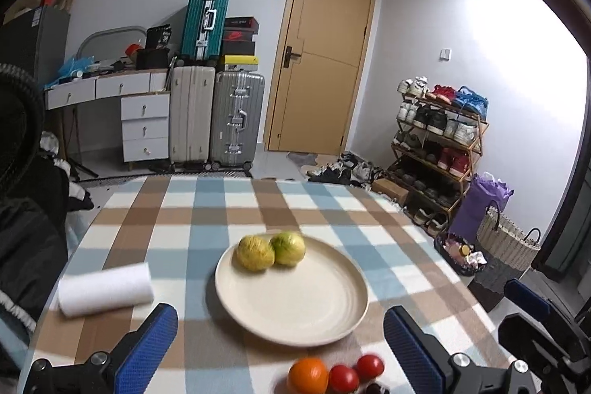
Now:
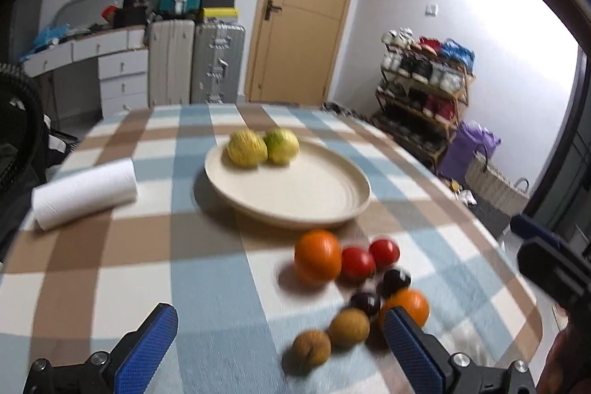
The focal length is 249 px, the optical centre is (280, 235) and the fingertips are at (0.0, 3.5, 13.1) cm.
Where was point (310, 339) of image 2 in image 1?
out of view
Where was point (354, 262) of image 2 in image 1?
[340, 380]
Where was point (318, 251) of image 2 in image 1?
[306, 379]
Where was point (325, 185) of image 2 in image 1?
[327, 290]
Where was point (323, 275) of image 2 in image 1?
out of view
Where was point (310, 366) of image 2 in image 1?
out of view
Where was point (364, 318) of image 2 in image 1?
out of view
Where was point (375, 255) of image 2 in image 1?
[360, 372]
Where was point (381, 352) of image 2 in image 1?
out of view
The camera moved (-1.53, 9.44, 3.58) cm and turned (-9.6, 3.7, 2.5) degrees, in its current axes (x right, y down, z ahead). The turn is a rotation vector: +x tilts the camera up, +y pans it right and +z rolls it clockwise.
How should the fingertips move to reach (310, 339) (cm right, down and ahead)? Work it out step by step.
Match in image 1: out of view, so can't triangulate
Estimated depth ≈ 16.4 cm
Right of the camera ≈ 2.1 cm
Down from the camera ≈ 7.4 cm
From the fingertips = (right, down, depth) - fingertips = (2.1, 7.4, 16.4) - (0.0, 3.5, 13.1) = (2.1, 3.9, 3.3) cm
Would closing now pinch that exact spot? no
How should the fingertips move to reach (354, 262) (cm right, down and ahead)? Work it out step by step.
Match in image 1: (340, 380)
Lens distortion: too large to triangulate
Estimated depth ≈ 23.0 cm
Right of the camera ≈ 7.2 cm
Down from the camera ≈ 2.5 cm
From the fingertips = (right, down, depth) - fingertips = (7.2, 2.5, 23.0) - (0.0, 3.5, 13.1) = (7.2, -1.0, 9.9) cm
Would closing now pinch that exact spot? no
